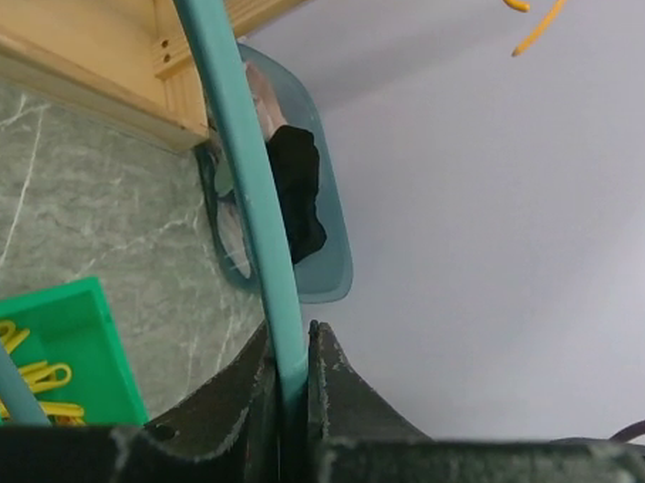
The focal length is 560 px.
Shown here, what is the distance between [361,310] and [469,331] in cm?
16.6

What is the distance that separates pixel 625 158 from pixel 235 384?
0.743 m

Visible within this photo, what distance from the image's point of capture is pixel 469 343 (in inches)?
30.46

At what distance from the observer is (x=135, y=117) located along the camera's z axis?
60.4 cm

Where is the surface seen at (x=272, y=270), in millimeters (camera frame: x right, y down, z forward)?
(-9, 5, 102)

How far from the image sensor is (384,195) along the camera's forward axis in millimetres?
852

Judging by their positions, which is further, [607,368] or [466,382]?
[466,382]

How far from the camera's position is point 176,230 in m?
0.659

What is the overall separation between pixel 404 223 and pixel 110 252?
435 mm

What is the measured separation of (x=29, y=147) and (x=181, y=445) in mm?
520

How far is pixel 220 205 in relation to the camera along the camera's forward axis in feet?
2.343

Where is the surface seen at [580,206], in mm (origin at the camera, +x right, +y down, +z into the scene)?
(338, -45, 727)

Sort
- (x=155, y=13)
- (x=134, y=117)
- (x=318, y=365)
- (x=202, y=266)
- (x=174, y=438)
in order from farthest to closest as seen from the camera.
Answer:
(x=155, y=13) → (x=202, y=266) → (x=134, y=117) → (x=318, y=365) → (x=174, y=438)

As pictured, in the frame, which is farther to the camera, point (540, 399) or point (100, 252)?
point (540, 399)

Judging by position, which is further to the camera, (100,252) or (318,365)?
(100,252)

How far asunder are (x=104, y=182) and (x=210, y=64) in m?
0.529

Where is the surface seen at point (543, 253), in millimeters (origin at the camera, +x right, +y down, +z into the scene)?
(296, 16, 742)

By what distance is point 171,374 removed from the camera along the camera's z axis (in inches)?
22.87

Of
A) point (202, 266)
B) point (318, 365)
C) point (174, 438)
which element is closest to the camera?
point (174, 438)

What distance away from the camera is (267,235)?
0.100 m

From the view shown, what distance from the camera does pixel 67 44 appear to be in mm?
583

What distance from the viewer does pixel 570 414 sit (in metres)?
0.711

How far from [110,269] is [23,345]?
0.131 metres
